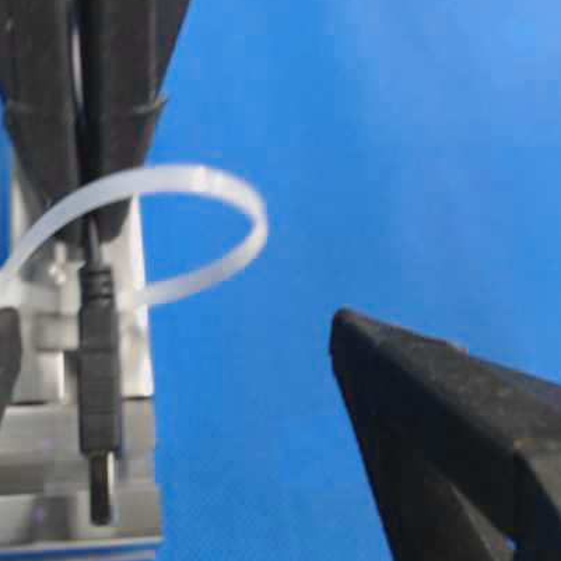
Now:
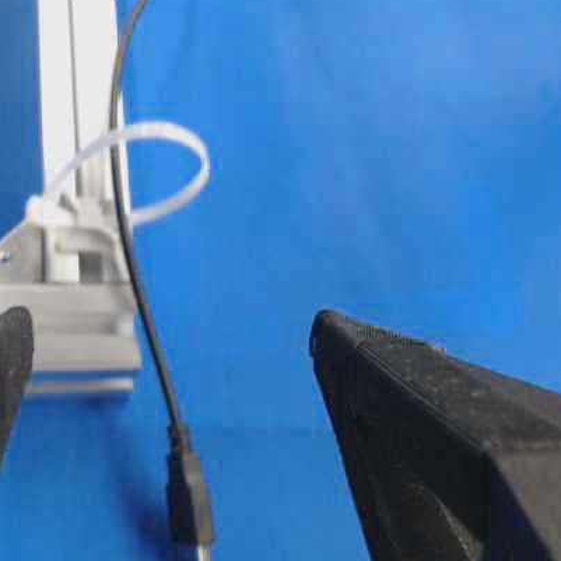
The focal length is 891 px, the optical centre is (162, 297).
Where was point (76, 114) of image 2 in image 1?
hidden
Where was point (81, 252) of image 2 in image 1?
[69, 350]
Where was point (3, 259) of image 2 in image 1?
out of view
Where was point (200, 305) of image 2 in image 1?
[255, 407]
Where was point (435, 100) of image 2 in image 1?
out of view
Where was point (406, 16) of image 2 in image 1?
out of view
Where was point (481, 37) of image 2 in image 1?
out of view
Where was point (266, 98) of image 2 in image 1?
[343, 87]
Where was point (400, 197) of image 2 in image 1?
[542, 227]
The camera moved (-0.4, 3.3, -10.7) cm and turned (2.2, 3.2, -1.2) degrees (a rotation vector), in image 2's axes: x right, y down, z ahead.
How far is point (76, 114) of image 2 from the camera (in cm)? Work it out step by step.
Match in image 1: hidden, so can't triangulate
Depth ≈ 32.9 cm
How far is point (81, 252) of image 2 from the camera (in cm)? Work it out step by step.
Match in image 1: (69, 350)
Lens distortion: small
Corrected for the turn = (69, 350) rotated by (-2.2, -3.2, 1.2) degrees = (17, 382)
Shift in y = 382 − 252 = 130 px
Pixels from centre = 382 − 297 = 85 px
Depth = (focal length × move down − pixels from centre × move ahead) / shift = (891 × 3.3 − 85 × (-10.7)) / 130 = (2940.3 − (-909.5)) / 130 = 3849.8 / 130 = 29.6 cm
